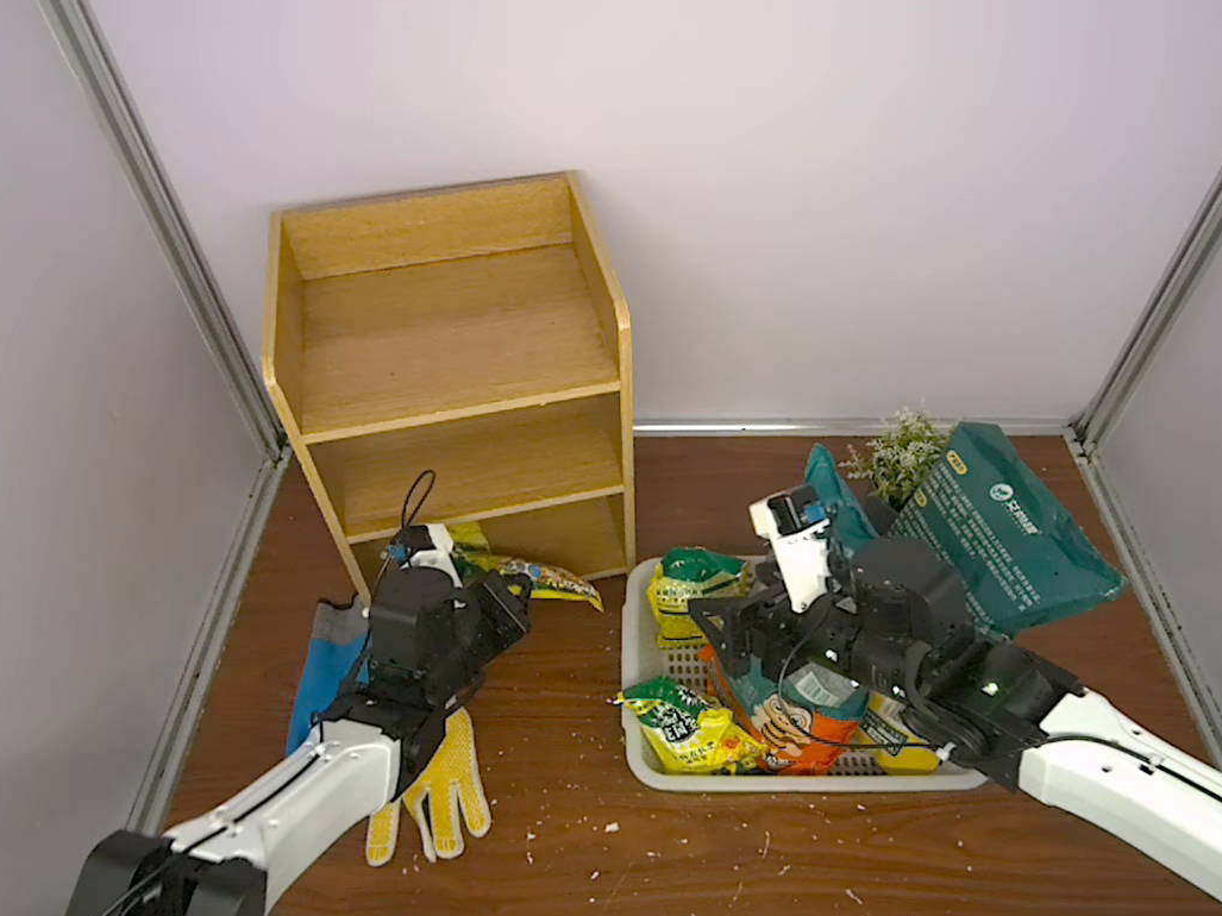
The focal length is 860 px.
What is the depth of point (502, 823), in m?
0.882
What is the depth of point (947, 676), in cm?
58.4
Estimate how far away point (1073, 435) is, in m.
1.264
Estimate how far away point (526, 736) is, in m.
0.941
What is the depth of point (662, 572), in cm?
91.6
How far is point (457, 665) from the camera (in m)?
0.736
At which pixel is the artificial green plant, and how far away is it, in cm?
(896, 462), 96.7 cm
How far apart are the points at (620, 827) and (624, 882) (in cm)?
5.3
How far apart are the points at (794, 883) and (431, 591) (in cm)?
46.7
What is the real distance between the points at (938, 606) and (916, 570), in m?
0.026
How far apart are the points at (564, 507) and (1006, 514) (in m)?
0.445
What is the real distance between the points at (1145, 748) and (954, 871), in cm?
41.6
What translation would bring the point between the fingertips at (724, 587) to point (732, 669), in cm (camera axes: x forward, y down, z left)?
-8.2, 5.7, 0.2
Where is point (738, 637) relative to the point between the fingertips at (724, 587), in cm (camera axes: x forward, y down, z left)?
-9.8, 2.9, 0.0
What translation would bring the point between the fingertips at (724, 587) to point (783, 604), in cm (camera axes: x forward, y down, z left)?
-10.0, 0.4, -3.5
